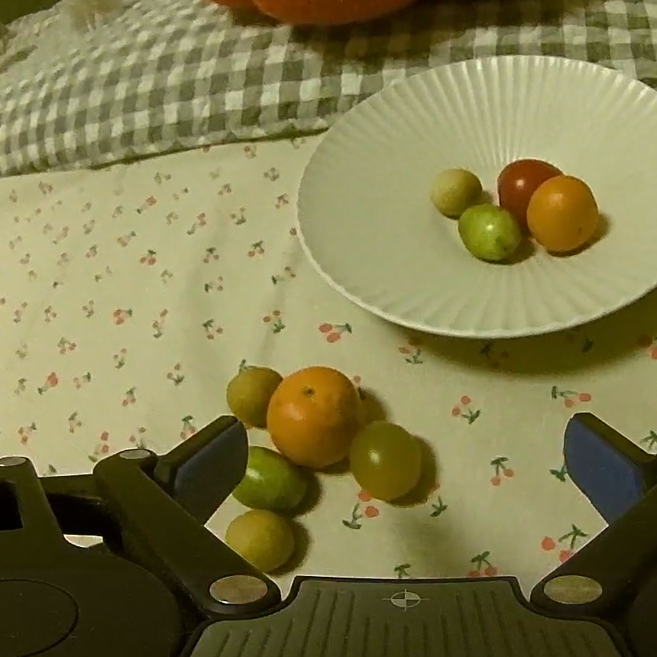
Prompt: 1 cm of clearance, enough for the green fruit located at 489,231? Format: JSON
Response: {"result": false}

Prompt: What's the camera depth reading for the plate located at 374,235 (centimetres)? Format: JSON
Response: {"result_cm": 29.5}

